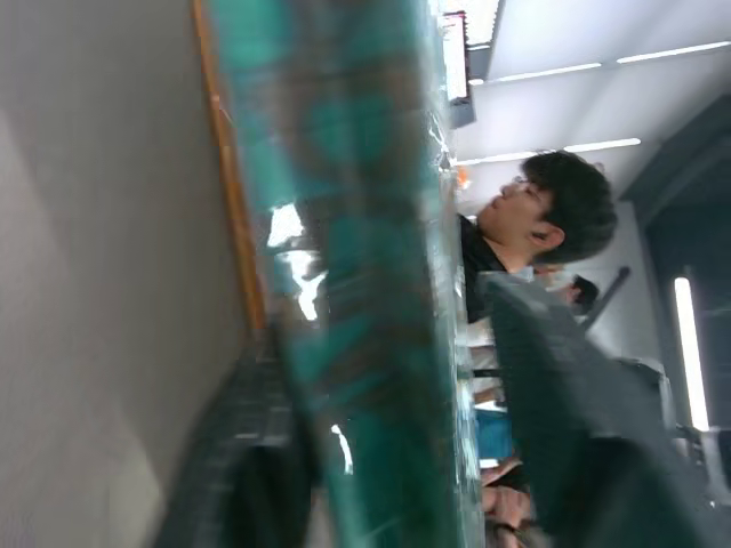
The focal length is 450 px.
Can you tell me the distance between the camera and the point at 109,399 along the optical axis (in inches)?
3.46

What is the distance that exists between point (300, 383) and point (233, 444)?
1.3 cm

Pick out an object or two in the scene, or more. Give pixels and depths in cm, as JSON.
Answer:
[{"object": "person", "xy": [547, 217], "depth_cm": 91.4}]

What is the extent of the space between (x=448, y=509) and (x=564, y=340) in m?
0.03

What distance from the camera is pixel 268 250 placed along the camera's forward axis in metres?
0.07

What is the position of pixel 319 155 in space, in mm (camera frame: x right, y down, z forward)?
(-7, -17, 64)

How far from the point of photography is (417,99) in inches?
2.48

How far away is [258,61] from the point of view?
0.205ft

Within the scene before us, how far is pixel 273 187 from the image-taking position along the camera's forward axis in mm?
65

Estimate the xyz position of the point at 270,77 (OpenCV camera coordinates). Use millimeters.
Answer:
(-13, -28, 63)

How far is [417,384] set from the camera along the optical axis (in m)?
0.07

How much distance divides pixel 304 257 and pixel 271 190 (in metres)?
0.01

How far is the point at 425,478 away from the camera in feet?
0.23

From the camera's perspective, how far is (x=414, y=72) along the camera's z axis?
0.206 ft
